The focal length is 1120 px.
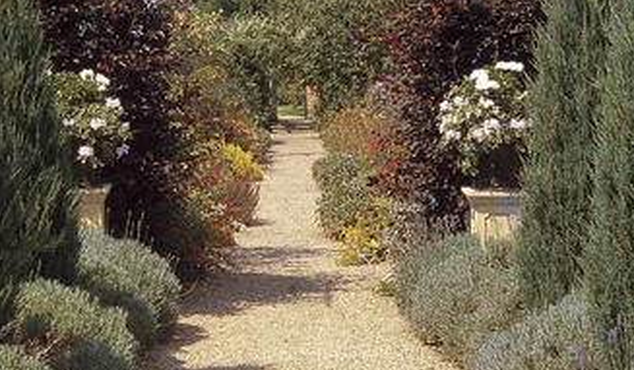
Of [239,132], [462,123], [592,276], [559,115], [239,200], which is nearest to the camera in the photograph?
[592,276]

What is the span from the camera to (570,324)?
20.2 ft

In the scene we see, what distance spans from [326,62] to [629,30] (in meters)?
19.8

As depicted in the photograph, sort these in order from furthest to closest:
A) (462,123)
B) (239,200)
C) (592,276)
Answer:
(239,200) → (462,123) → (592,276)

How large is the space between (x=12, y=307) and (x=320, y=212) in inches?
386

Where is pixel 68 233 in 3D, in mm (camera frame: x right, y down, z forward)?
(-1700, 334, 7636)

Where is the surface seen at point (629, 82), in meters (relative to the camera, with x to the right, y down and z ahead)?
(1.47, -0.49, 5.43)

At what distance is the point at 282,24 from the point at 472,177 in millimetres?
21753

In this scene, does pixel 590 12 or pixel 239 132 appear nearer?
pixel 590 12

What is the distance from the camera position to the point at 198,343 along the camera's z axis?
8968 millimetres

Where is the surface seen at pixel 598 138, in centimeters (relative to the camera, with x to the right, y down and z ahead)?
(141, -24, 576)

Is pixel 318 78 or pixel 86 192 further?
pixel 318 78

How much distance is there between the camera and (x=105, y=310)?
23.8 feet

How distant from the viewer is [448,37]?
419 inches

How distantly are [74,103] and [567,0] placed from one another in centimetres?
460

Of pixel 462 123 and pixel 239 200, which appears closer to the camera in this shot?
pixel 462 123

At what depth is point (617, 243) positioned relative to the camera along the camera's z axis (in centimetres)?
545

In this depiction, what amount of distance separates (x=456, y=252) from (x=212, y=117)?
5.74 m

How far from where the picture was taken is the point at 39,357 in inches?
241

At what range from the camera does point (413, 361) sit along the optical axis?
8231mm

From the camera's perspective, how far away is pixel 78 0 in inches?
414

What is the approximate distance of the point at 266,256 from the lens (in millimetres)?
13615

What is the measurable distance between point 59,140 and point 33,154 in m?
0.35
